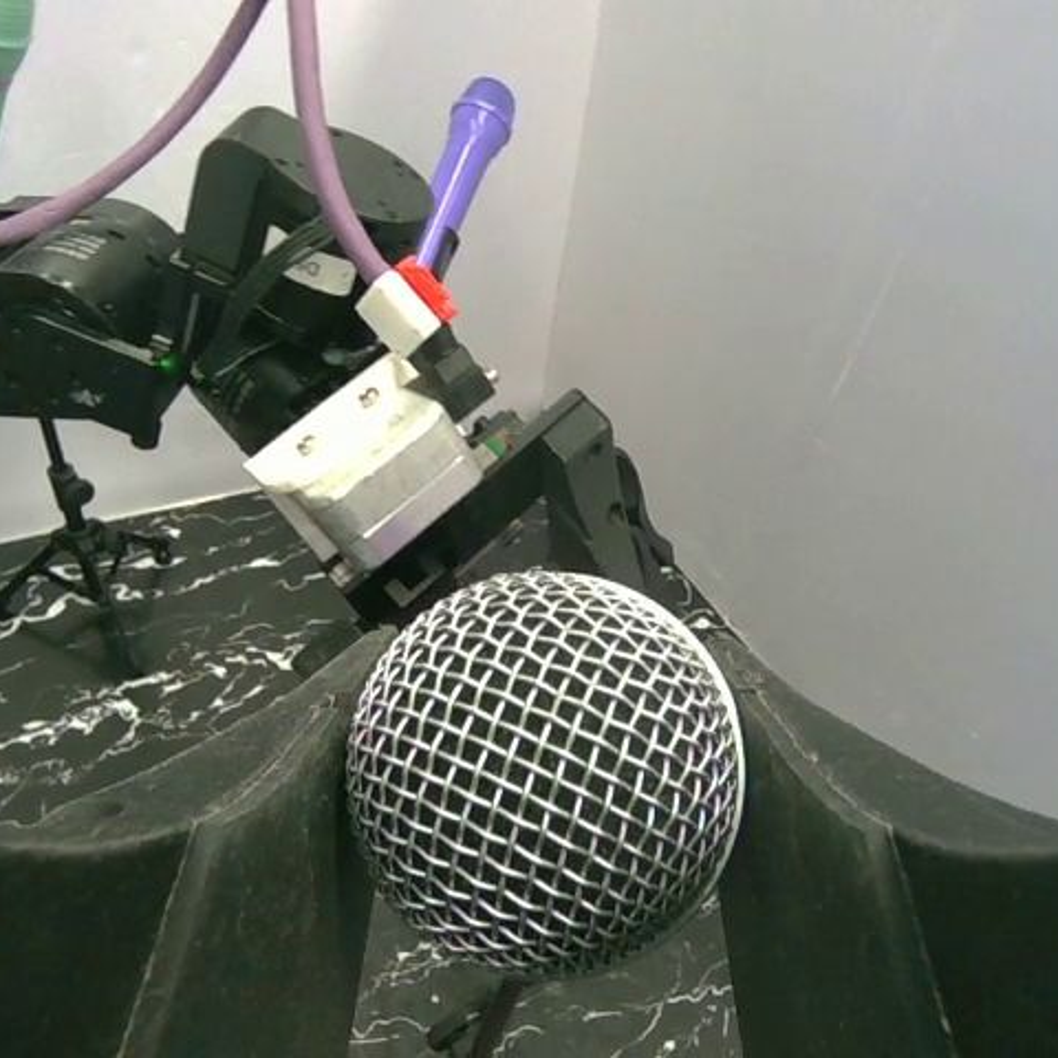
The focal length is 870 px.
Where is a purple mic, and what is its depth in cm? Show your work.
Pixel: (481, 120)
Endpoints: (446, 255), (492, 78)
Apparent size = √((492 − 446)² + (255 − 78)²) = 183 px
Physical size ≈ 14.4 cm
Distance from the camera = focal length × physical size ÷ apparent size = 870 × 14.4 ÷ 183 = 68.5 cm
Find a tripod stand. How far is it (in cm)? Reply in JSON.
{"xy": [84, 541], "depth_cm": 77.6}
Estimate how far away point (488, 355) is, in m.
1.046
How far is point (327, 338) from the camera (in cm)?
29.1
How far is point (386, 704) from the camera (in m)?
0.107
